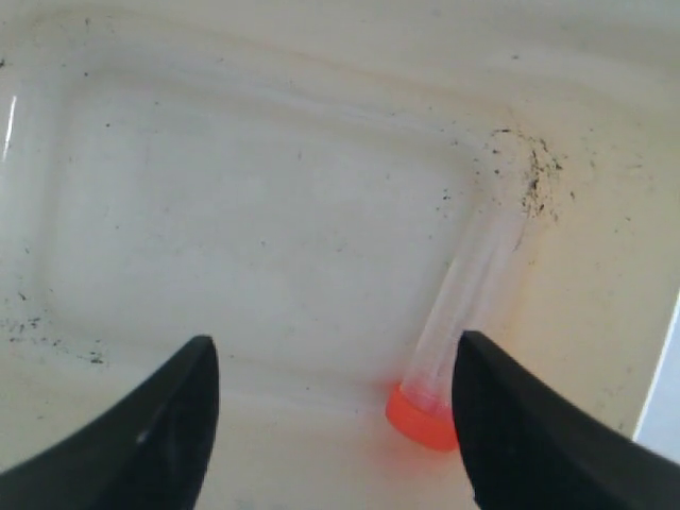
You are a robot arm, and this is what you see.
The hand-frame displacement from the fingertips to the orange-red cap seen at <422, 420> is 0.039 m to the right, 0.088 m down and 0.088 m forward.
